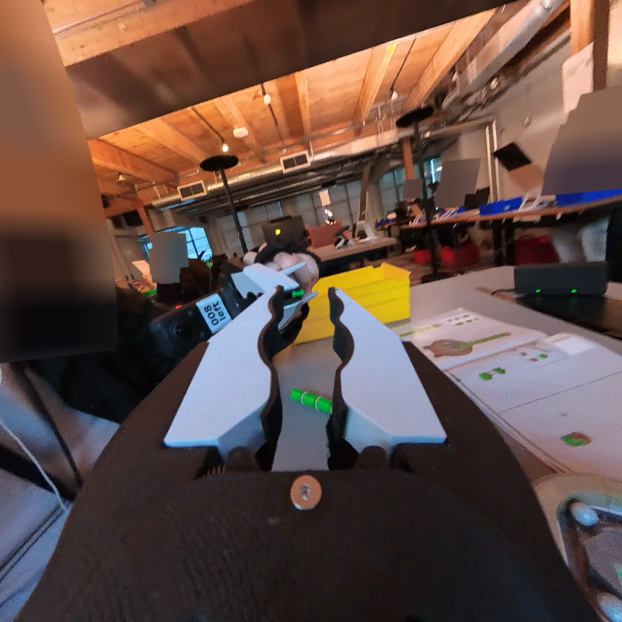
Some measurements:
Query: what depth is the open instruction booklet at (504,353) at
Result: 0.34 m
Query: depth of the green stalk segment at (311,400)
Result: 0.35 m
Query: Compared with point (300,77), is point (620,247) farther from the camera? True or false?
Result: false
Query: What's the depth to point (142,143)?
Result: 4.71 m
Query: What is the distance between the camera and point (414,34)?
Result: 2.54 m
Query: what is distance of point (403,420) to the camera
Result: 0.07 m
